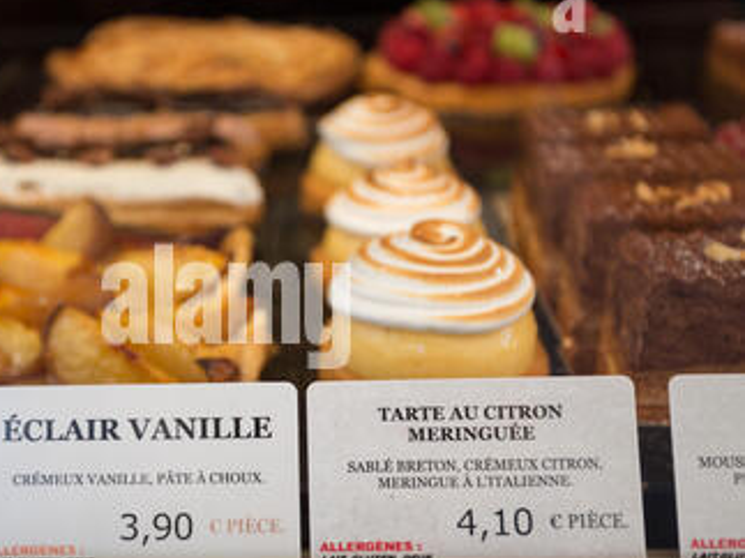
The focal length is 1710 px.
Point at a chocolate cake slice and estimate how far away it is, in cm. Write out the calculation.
Position in the image: (612, 123)
Edges: (522, 125), (704, 123)
Span in the image = sqrt((704 - 522)**2 + (125 - 123)**2) = 182 px
Actual span ~ 6.6 cm
Distance = focal length * actual span / span in the image = 1710 * 6.6 / 182 = 62.0 cm
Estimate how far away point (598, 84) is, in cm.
80.0
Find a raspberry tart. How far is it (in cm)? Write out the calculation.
Position in the image: (499, 58)
Edges: (370, 54), (633, 61)
Span in the image = sqrt((633 - 370)**2 + (61 - 54)**2) = 263 px
Actual span ~ 12.4 cm
Distance = focal length * actual span / span in the image = 1710 * 12.4 / 263 = 80.6 cm
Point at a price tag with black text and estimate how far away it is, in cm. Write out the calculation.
Position in the image: (476, 471)
Edges: (310, 469), (640, 473)
Span in the image = sqrt((640 - 310)**2 + (473 - 469)**2) = 330 px
Actual span ~ 7.9 cm
Distance = focal length * actual span / span in the image = 1710 * 7.9 / 330 = 40.9 cm
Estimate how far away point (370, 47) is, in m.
0.88
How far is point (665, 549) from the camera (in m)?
0.41
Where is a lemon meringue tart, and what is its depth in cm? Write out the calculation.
Position in the image: (437, 307)
Edges: (330, 303), (531, 312)
Span in the image = sqrt((531 - 330)**2 + (312 - 303)**2) = 201 px
Actual span ~ 5.7 cm
Distance = focal length * actual span / span in the image = 1710 * 5.7 / 201 = 48.5 cm
